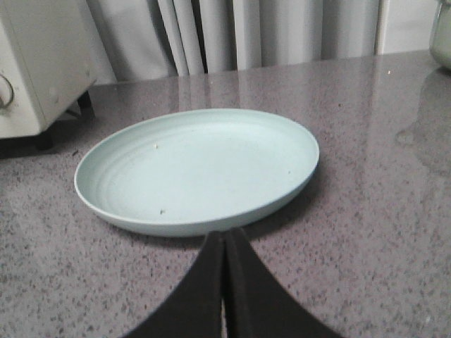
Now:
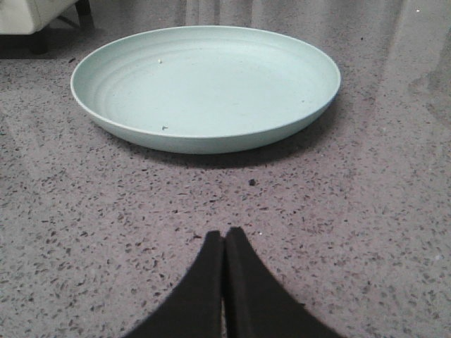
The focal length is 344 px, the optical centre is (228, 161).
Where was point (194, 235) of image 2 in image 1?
hidden
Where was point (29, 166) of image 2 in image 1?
[38, 263]
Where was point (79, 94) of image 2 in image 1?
[82, 189]
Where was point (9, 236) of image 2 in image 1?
[20, 337]
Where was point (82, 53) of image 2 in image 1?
[84, 146]
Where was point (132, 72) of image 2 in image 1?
[130, 159]
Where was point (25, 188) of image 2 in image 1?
[33, 286]
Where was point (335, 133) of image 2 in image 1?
[321, 201]
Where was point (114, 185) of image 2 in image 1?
[117, 275]
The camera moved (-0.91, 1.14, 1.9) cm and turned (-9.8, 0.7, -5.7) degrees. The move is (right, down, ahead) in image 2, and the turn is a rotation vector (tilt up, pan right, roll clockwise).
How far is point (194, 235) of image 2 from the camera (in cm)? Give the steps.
In image 1: hidden, so can't triangulate
Depth by eye ≈ 17.0 cm
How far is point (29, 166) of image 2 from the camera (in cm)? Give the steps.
In image 1: (38, 263)
Lens distortion: small
With the camera's turn undone = (38, 263) rotated by (9.8, -0.7, 5.7) degrees = (32, 183)
Disparity in y = 183 − 166 = 17 px
Pixels from centre = 183 − 161 = 22 px
Depth = (focal length × move down − pixels from centre × move ahead) ÷ disparity = (344 × 1.14 − 22 × 1.9) ÷ 17 = (392.16 − 41.8) ÷ 17 = 350.36 ÷ 17 = 20.6 cm
